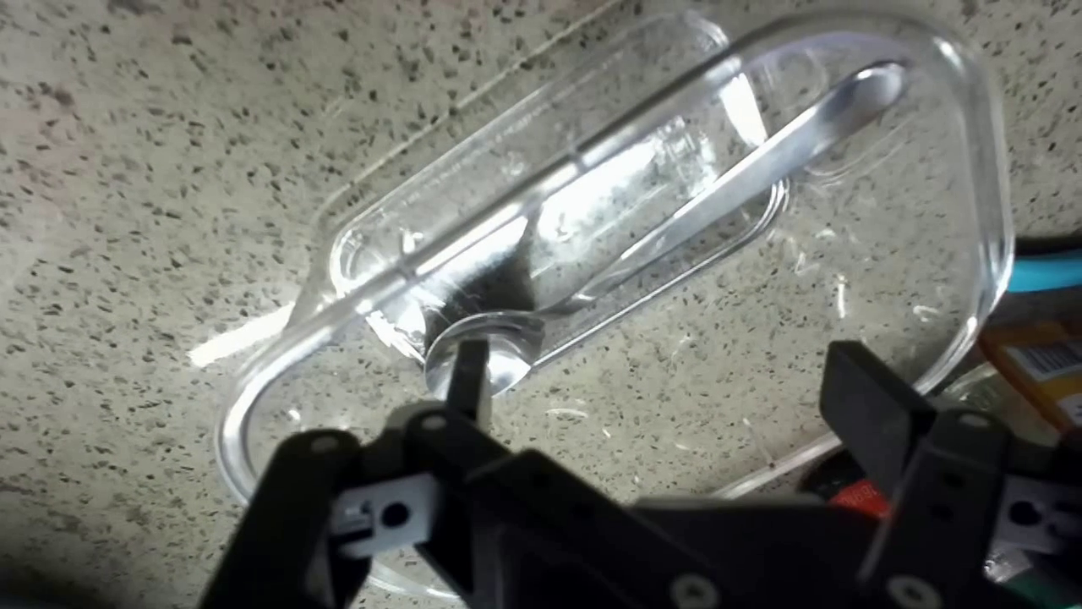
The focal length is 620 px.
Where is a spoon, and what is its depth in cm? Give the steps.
Position in the image: (869, 90)
Opposite edges: (429, 388), (903, 91)
Size in the image = √((903 − 429)² + (388 − 91)²) = 559 px
Physical size ≈ 19.8 cm
Depth = focal length × physical size / size in the image = 620 × 19.8 / 559 = 22.0 cm
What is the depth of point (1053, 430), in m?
0.267
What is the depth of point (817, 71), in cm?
20.3
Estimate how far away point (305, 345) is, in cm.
22.9
